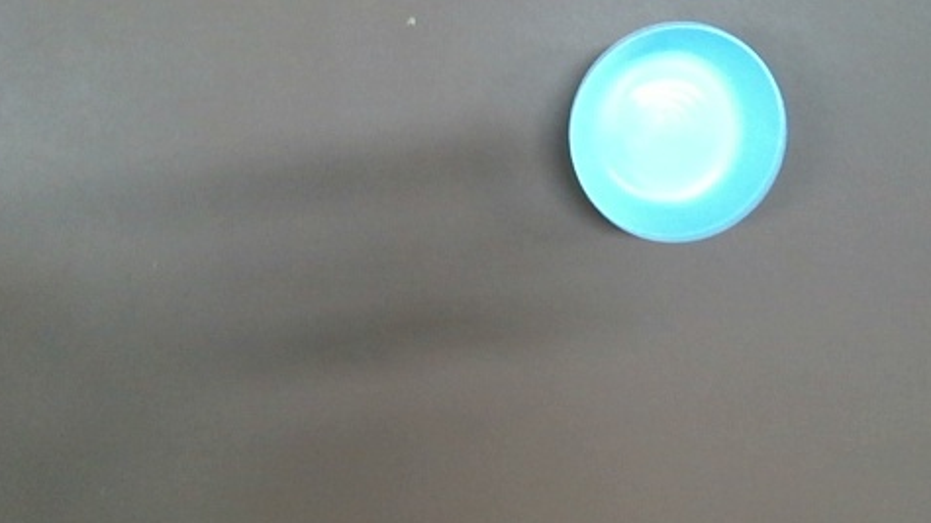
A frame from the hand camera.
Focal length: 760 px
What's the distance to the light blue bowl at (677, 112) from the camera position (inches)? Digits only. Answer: 17.7
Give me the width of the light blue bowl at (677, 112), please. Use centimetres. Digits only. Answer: 12.3
